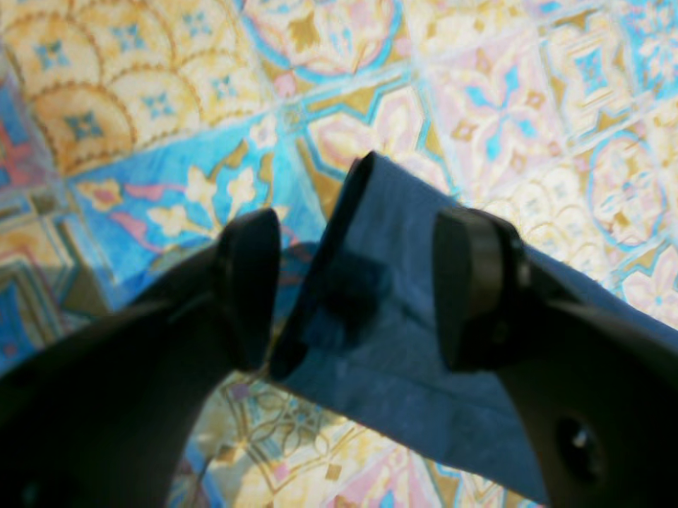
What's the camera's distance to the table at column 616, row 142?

10.2 inches

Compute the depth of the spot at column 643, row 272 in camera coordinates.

10.4 inches

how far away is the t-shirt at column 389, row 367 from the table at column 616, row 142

9.1 inches

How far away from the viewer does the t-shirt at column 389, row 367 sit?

7.2 inches

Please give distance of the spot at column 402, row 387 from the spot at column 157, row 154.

6.0 inches

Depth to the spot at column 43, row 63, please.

6.1 inches

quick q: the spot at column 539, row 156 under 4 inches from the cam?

no

